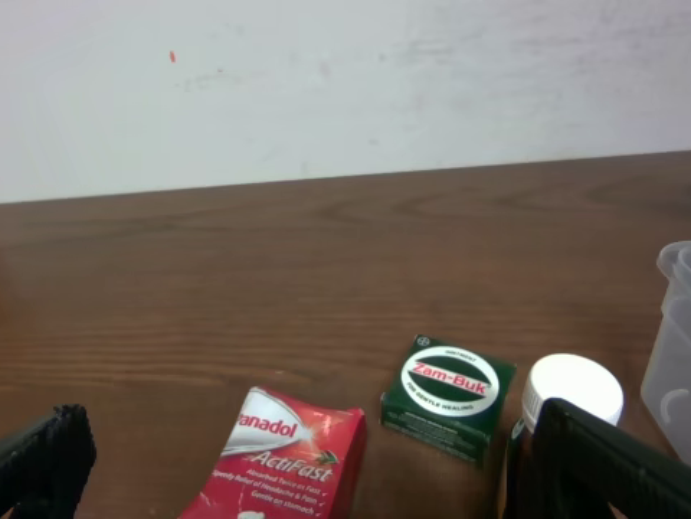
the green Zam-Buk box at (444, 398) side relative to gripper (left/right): right
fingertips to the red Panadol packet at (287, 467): 15.0 centimeters
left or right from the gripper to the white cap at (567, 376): right
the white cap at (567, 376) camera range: 16.7 centimeters
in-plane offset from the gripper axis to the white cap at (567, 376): right by 9.7 centimeters and down by 3.9 centimeters
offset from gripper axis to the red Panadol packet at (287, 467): left by 0.5 centimeters and down by 12.0 centimeters
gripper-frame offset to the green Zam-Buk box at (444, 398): right by 8.3 centimeters, down by 11.6 centimeters and forward by 13.4 centimeters
